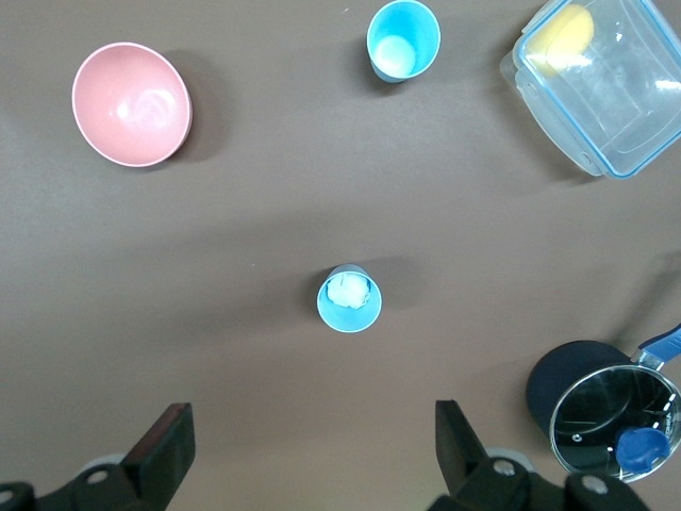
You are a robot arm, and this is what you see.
| depth of the cup @ [402, 34] | 50 centimeters |
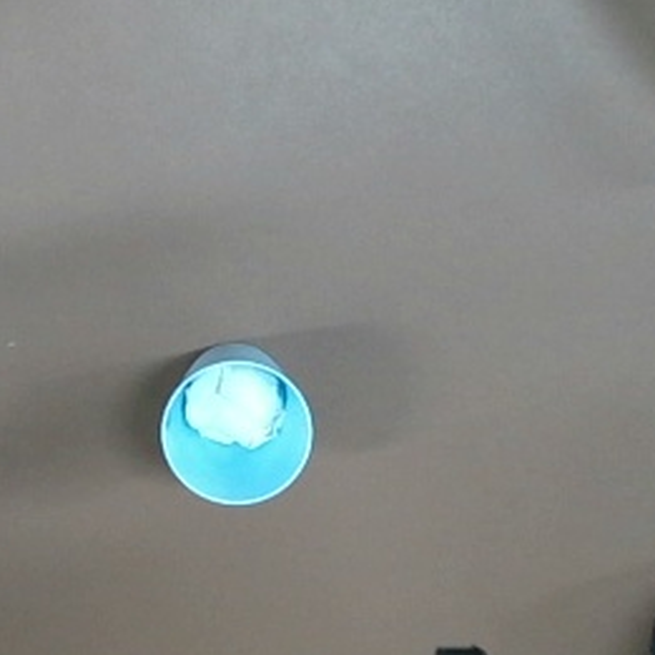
| depth of the cup @ [237, 425] | 56 centimeters |
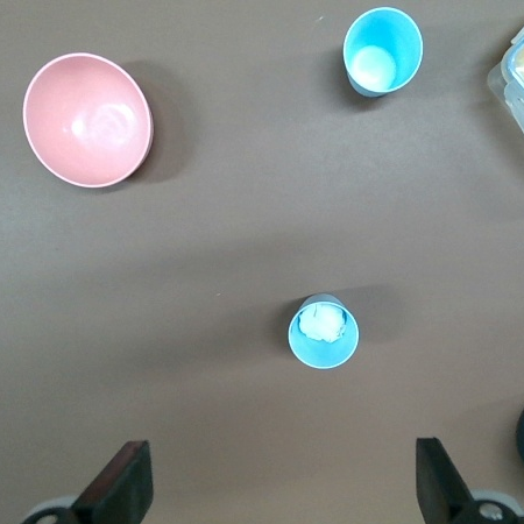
| depth of the cup @ [324, 342] | 56 centimeters |
